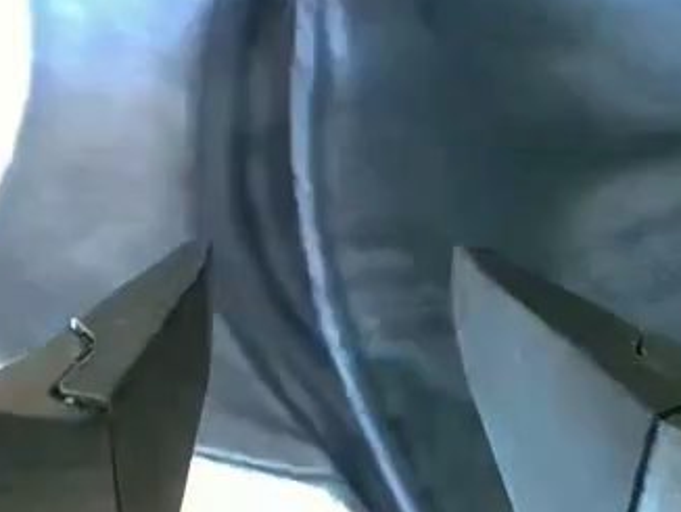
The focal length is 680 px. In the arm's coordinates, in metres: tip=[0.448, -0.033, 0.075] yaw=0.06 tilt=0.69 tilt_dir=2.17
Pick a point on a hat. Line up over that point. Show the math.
Hat: at (331, 291)
Going straight down, the gripper lands at: (430, 293)
Gap right in the image: about -0.026 m
Gap up in the image: about 0.002 m
Image right, in the arm's axes = (cos(yaw), sin(yaw)) = (cos(0.06), sin(0.06)) = (0.998, 0.060)
Image up, in the arm's axes = (-sin(yaw), cos(yaw)) = (-0.060, 0.998)
Move = gap right * image right + gap up * image up = -0.026 * (0.998, 0.060) + 0.002 * (-0.060, 0.998) = (-0.026, 0.000) m
Goal = tip + move = (0.448, -0.033) + (-0.026, 0.000) = (0.422, -0.033) m
Length of the move = sqrt((-0.026)^2 + 0.000^2) = 0.026 m
Already lined up (within 0.02 m)? 0.026 >= 0.02, so no
